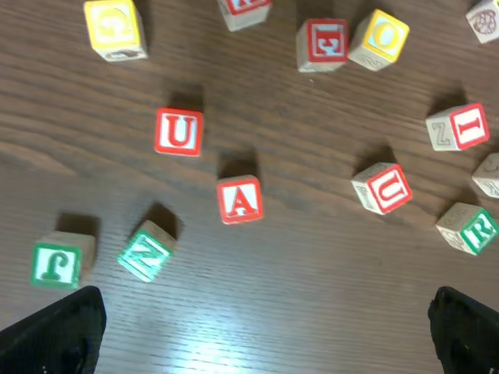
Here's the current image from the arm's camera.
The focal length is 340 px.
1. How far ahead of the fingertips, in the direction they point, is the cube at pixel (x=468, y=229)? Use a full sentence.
The remaining forward travel before the fingers are even with the cube at pixel (x=468, y=229) is 159 mm.
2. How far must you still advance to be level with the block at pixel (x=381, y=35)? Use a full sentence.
The along-axis distance from the fingertips to the block at pixel (x=381, y=35) works out to 198 mm.
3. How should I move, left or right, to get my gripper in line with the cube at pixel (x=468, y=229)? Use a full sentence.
Compared with the jaws, the cube at pixel (x=468, y=229) is off to the right.
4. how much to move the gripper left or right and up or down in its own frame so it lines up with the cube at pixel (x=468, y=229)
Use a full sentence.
The sideways and vertical offset from the gripper's axis to the cube at pixel (x=468, y=229) is 166 mm right and 78 mm down.
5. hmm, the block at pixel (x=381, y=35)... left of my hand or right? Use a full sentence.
To bring the tool in line with the block at pixel (x=381, y=35), nudge it right.
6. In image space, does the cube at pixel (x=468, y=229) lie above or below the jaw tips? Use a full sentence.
In the picture, the cube at pixel (x=468, y=229) is above the jaw tips.
